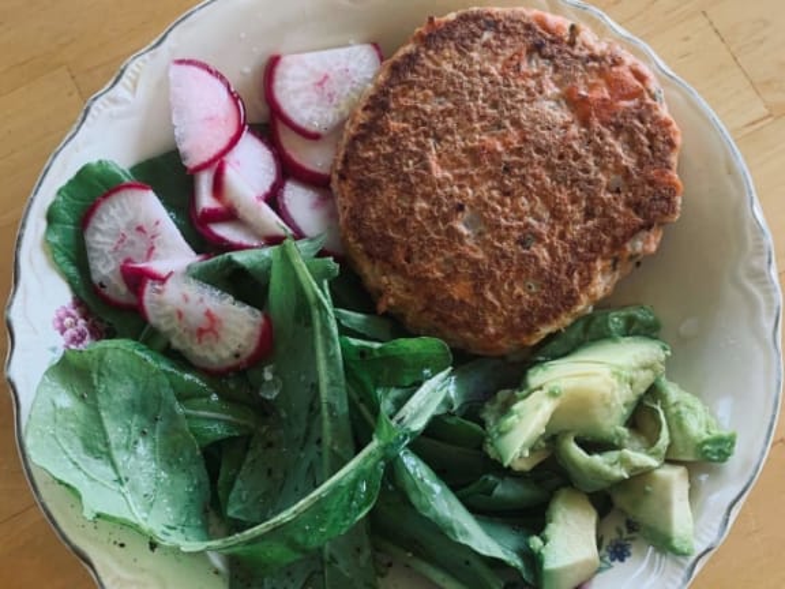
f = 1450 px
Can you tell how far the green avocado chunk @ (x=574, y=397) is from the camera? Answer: About 39.7 cm.
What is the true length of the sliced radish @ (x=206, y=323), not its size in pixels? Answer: About 4.0 cm.
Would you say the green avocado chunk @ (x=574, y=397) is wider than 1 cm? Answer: Yes.
